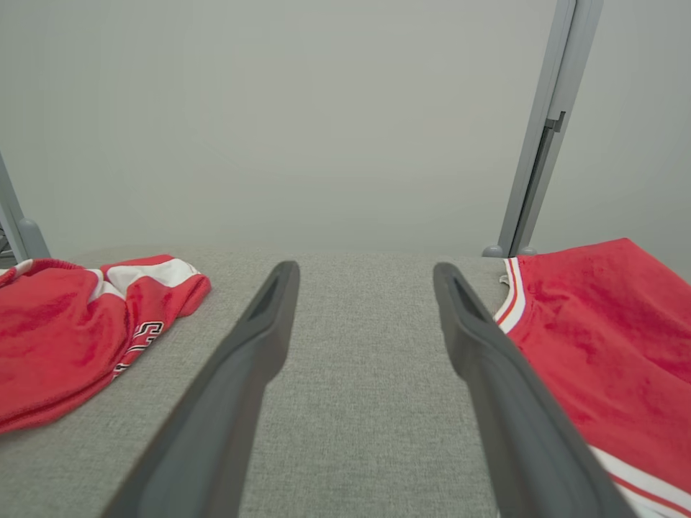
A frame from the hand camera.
camera range to point (532, 96) = 21.7 inches
camera range to point (196, 61) = 22.7 inches
shallower of point (6, 244) and point (455, 239) = Point (455, 239)
